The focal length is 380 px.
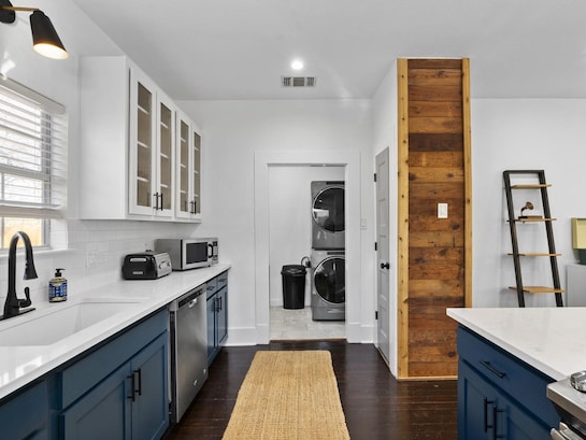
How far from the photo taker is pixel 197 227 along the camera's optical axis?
13.8 ft

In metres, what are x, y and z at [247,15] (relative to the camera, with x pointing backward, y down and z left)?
(-2.51, -1.35, 0.30)

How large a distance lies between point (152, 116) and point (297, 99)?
1818 millimetres

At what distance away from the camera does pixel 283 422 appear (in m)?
2.40

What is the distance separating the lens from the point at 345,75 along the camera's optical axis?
11.4 feet

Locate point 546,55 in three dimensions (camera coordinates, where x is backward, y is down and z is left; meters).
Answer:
(-3.05, -1.36, -2.10)

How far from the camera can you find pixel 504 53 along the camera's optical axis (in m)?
3.03

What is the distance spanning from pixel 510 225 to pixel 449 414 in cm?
223

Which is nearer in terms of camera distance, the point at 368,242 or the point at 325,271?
the point at 368,242

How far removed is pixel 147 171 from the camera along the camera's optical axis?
2722 mm

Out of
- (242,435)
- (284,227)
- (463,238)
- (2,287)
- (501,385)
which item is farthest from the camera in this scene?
(284,227)

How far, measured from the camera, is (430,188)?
305 centimetres

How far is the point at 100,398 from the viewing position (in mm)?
1492

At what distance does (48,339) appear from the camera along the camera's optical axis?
6.14ft

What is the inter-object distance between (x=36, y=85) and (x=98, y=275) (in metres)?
1.22

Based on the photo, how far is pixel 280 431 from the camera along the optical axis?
2.29m

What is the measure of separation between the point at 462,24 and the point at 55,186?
9.27 ft

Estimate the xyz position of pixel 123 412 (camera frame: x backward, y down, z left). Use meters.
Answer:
(-1.67, 0.84, 0.74)

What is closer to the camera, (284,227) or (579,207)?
(579,207)

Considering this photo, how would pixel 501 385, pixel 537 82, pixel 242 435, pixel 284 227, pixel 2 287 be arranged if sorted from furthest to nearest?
pixel 284 227 → pixel 537 82 → pixel 242 435 → pixel 2 287 → pixel 501 385

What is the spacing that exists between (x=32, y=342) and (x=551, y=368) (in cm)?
202

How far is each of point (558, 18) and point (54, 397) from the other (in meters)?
3.46

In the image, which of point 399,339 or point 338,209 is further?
point 338,209
